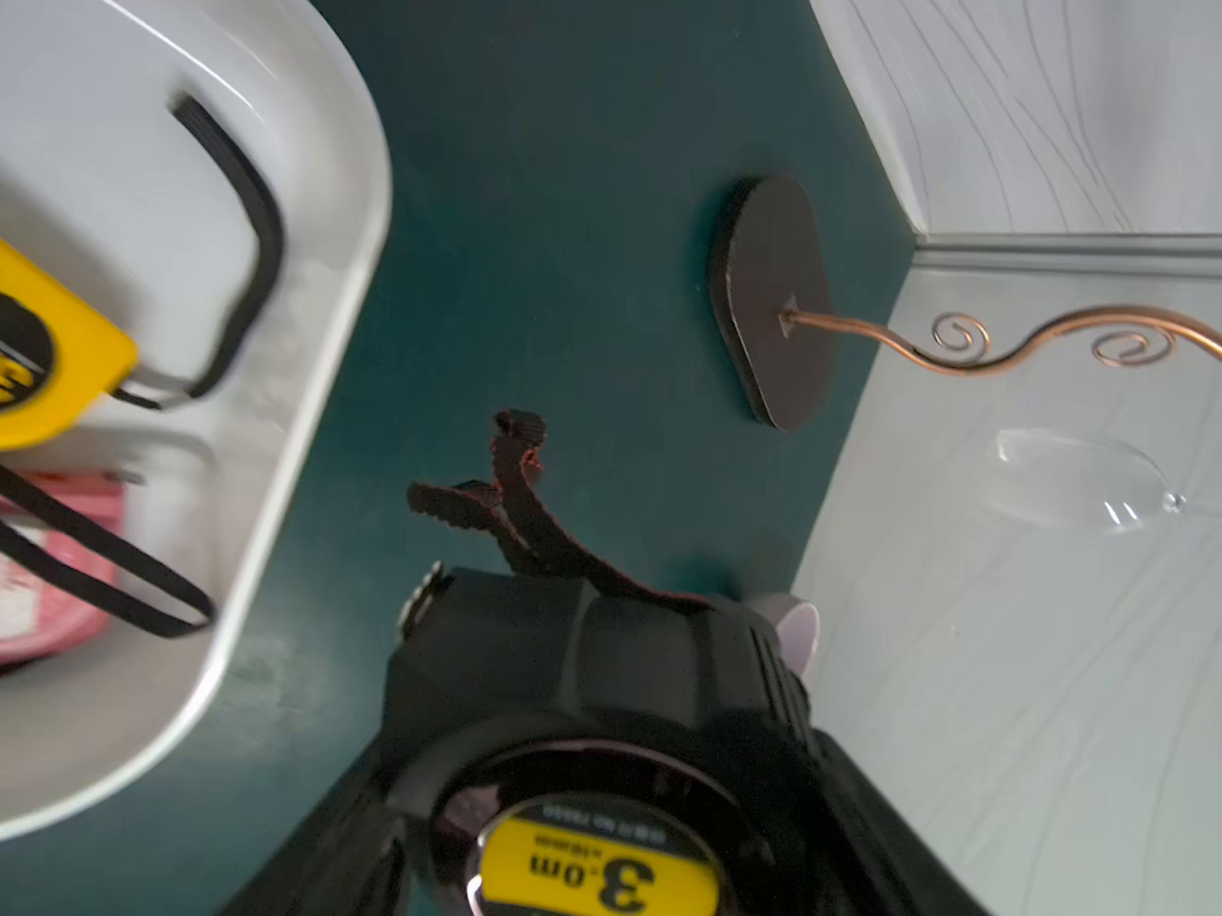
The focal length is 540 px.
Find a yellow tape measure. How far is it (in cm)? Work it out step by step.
Position in the image: (593, 871)
Edges: (478, 870), (719, 876)
Size in pixels = √((719 − 478)² + (876 − 870)²) = 241 px
Physical size ≈ 3.2 cm
Distance = focal length × physical size ÷ size in pixels = 540 × 3.2 ÷ 241 = 7.2 cm
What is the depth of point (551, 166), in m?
0.290
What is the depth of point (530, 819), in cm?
7.0
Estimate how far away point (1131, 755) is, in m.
0.468
